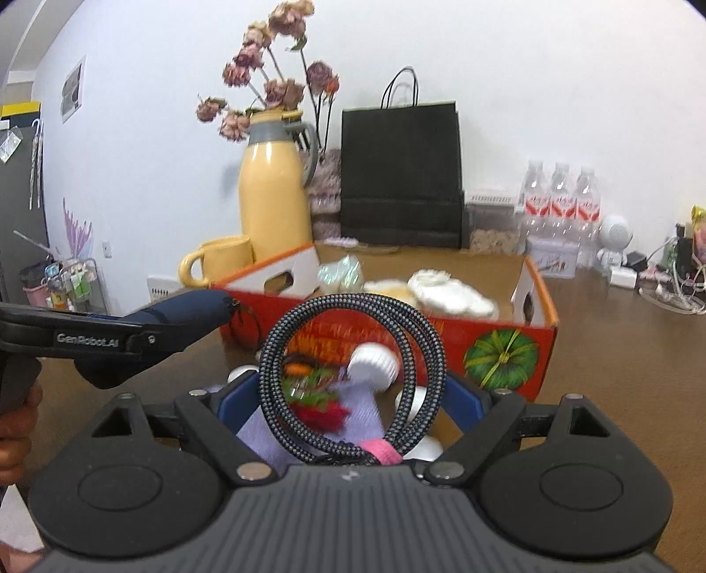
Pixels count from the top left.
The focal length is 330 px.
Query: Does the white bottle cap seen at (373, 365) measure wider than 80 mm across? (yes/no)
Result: no
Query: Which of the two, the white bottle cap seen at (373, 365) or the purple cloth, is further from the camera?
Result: white bottle cap
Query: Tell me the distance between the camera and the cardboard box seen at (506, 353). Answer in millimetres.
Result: 226
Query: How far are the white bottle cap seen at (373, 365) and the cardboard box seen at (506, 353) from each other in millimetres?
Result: 103
